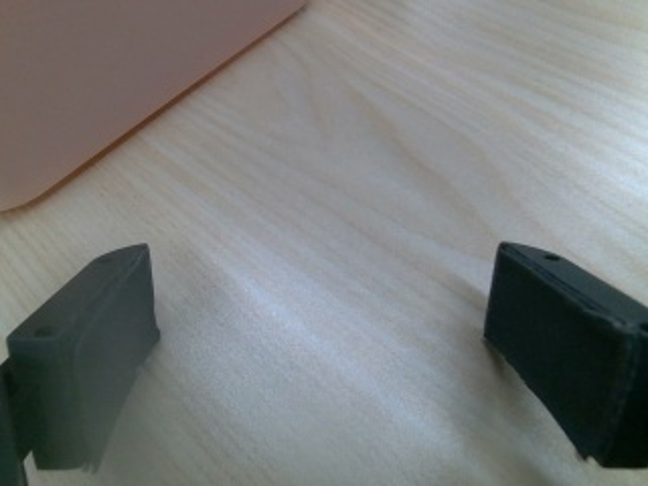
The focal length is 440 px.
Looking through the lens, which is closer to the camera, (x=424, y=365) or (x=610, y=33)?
(x=424, y=365)

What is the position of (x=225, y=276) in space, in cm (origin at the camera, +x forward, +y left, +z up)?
(10.9, 2.5, -0.8)

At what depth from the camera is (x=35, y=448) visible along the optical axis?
5.9 centimetres

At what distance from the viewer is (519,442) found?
0.096 metres

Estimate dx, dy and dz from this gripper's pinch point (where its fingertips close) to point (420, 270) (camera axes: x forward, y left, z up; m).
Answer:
(0.001, -0.026, 0.000)

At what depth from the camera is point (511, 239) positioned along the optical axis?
120 millimetres

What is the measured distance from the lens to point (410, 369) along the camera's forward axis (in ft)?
0.332

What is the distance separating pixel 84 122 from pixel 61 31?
0.98 inches

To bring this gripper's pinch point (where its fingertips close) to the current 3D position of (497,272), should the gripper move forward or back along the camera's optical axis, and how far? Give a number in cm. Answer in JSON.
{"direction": "back", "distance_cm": 2.5}

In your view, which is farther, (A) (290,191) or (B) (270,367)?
(A) (290,191)

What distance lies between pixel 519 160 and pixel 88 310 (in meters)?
0.121

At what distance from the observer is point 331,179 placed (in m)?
0.126

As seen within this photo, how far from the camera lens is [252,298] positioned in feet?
0.350

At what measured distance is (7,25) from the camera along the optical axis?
82 millimetres

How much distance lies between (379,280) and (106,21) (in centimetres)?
9.0

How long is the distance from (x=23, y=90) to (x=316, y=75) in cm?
8.7

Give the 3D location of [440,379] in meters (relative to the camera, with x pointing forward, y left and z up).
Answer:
(0.101, -0.026, -0.030)

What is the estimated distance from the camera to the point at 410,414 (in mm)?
97

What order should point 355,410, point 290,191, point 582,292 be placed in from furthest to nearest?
point 290,191, point 355,410, point 582,292

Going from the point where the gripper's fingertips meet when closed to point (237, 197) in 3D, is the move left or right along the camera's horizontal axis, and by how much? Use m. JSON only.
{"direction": "left", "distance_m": 0.022}

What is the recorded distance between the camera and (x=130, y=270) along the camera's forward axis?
3.01 inches

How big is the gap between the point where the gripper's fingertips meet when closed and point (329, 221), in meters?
0.014

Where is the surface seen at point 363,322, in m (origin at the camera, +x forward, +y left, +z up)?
(0.106, -0.009, -0.019)

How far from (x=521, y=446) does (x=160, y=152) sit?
11.7cm

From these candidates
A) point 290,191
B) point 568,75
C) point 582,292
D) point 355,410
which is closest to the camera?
point 582,292

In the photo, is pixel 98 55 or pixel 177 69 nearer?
pixel 98 55
